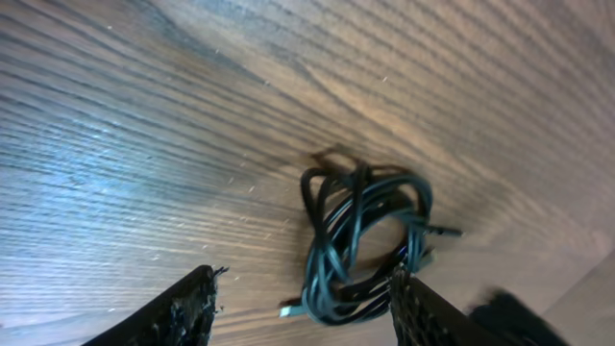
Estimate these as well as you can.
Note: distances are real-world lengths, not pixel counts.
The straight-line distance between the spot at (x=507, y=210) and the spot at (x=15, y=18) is 37.1 centimetres.
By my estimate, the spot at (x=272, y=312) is 23.7 centimetres from the camera.
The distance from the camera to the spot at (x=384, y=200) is 20.6 centimetres.
